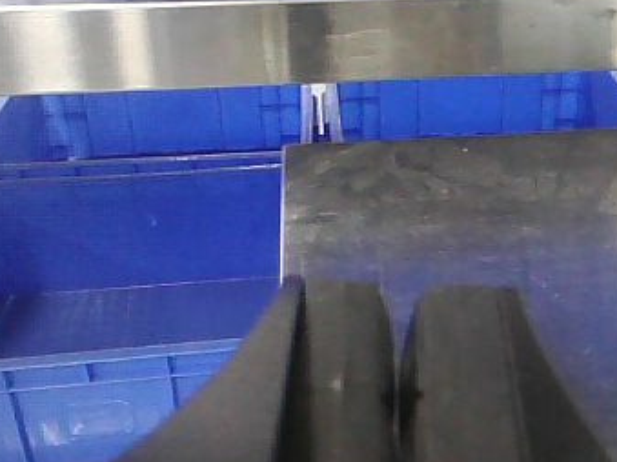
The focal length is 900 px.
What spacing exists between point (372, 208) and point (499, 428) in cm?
46.0

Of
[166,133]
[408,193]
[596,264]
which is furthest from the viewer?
[166,133]

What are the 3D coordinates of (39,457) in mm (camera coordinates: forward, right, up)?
(888, -248, -208)

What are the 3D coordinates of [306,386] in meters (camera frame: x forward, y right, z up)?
(0.098, 0.000, -0.016)

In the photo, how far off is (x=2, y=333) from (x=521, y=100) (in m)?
0.801

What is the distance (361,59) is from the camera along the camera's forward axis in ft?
1.912

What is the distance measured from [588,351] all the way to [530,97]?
39.21 inches

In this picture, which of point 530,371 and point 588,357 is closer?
point 530,371

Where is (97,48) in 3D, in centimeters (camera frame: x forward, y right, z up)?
(58.1, -13.5, 11.7)

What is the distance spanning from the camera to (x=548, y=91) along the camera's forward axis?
136.3 centimetres

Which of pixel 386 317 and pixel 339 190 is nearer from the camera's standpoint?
pixel 386 317

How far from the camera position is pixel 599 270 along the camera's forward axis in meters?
0.481

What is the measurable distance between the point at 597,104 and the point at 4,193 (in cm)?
84.8

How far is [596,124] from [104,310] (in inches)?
29.68

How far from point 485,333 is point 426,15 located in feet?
1.614

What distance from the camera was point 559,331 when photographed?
0.444 meters

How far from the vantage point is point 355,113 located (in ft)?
4.065

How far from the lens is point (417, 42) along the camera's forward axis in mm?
577

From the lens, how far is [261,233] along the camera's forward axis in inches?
46.04

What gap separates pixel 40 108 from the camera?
141.3 centimetres

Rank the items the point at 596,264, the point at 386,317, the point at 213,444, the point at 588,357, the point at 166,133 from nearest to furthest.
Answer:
the point at 213,444
the point at 386,317
the point at 588,357
the point at 596,264
the point at 166,133

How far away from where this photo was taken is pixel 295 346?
102mm

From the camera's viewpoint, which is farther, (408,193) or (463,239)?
(408,193)
